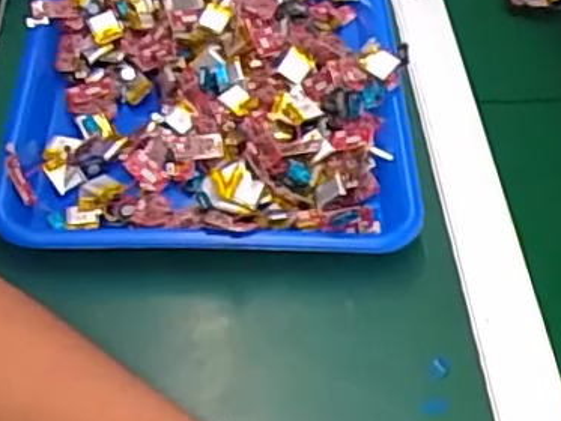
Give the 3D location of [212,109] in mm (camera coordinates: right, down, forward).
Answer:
(-43, -64, 535)

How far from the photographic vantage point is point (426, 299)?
486mm

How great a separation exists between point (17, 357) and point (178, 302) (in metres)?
0.11

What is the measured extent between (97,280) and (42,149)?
0.11 metres

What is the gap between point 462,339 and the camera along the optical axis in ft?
1.55

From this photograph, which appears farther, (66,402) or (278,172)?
(278,172)

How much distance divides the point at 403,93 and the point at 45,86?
0.24 meters

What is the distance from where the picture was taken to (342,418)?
45.0cm

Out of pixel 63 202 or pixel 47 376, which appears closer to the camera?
pixel 47 376

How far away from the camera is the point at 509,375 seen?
470mm

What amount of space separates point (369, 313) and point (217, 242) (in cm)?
9.4

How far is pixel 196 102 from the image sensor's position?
54.1 centimetres

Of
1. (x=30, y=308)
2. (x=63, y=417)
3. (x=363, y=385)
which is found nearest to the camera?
(x=63, y=417)

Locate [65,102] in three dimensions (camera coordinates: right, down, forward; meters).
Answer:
(-0.140, -0.070, 0.553)

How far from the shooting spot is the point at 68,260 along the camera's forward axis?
473 millimetres

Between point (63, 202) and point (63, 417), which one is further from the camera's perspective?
point (63, 202)

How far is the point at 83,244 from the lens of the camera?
18.56 inches

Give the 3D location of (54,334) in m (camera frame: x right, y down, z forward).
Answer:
(-0.106, 0.058, 0.405)

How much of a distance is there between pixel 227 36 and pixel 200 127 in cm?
7.8

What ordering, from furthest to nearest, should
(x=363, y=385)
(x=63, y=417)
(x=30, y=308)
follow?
1. (x=363, y=385)
2. (x=30, y=308)
3. (x=63, y=417)

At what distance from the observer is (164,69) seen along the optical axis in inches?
21.77

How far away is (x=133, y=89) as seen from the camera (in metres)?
0.57

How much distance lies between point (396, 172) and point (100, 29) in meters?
0.22
